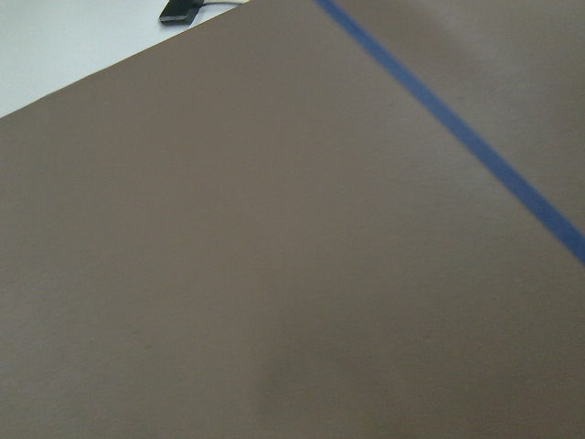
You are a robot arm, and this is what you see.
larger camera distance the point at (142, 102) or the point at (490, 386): the point at (142, 102)
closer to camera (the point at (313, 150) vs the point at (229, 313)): the point at (229, 313)
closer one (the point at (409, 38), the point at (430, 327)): the point at (430, 327)
